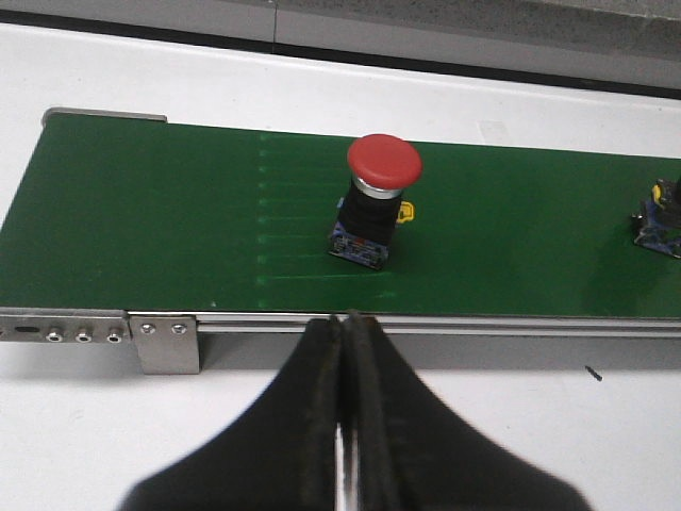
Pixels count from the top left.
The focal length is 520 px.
- Before the grasp: does the red button fit within a 2.5cm grip aperture? True or false?
- false
- Please report the distance between the lens and the red button.
- I'd estimate 26.5cm.
